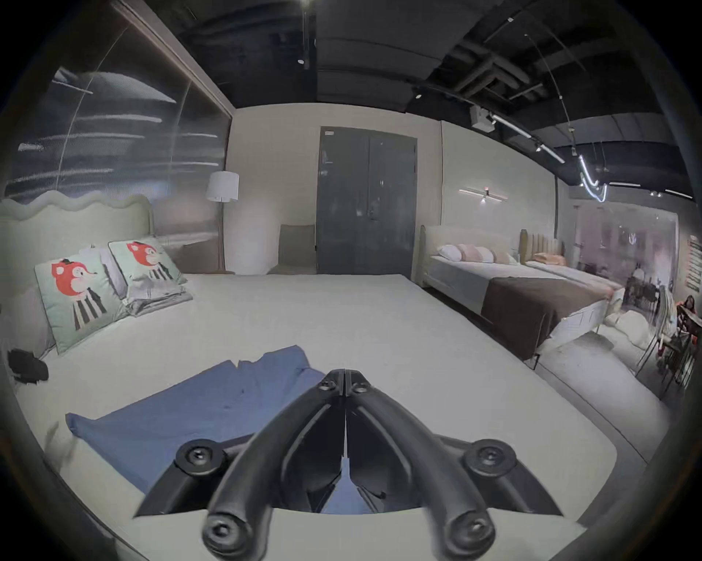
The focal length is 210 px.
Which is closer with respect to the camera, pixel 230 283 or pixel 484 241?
pixel 230 283

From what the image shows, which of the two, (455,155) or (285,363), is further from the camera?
(455,155)

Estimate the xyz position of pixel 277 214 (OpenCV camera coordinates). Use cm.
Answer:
(-100.1, -91.3, 262.4)

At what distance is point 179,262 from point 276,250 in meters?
1.337

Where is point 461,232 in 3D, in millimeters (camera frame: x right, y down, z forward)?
(1679, -755, 2829)

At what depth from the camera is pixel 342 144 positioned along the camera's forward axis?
8.219 feet

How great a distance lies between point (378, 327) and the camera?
0.662 meters

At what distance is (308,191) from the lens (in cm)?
261.7

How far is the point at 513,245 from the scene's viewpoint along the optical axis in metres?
3.207

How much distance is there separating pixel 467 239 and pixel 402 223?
3.444 ft

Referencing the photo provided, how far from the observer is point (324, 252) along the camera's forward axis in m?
2.861

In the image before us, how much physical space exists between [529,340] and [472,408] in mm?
1257

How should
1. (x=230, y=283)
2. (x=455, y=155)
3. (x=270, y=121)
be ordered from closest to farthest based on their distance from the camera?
(x=230, y=283) < (x=270, y=121) < (x=455, y=155)

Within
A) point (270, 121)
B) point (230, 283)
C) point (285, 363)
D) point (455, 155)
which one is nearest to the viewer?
point (285, 363)

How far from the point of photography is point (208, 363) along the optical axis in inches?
15.86

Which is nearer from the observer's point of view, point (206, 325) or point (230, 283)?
point (206, 325)

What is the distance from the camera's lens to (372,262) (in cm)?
299.8

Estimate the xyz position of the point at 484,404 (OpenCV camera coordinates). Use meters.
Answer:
(0.274, 0.252, 0.321)

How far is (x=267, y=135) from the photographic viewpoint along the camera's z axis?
7.610 ft

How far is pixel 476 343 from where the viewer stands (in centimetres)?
55.6

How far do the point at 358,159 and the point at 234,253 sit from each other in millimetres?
2194

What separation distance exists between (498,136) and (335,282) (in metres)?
4.338

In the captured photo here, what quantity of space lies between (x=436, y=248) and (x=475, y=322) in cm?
136.1
